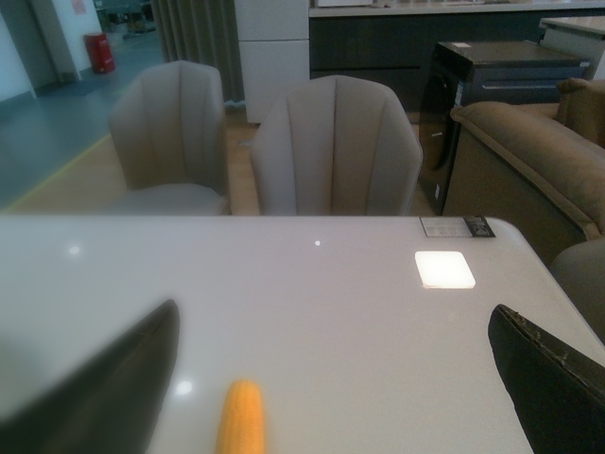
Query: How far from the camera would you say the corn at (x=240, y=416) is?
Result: 37.2cm
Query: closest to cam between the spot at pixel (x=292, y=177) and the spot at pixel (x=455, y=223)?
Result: the spot at pixel (x=455, y=223)
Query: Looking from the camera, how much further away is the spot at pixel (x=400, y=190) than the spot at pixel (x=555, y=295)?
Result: 46.4cm
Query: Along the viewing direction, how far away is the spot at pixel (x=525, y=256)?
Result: 68.2cm
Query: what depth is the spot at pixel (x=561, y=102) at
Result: 149.9cm
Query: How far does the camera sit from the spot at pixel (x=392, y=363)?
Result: 49.3cm
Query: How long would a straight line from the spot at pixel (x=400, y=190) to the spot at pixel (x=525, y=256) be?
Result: 43.2cm
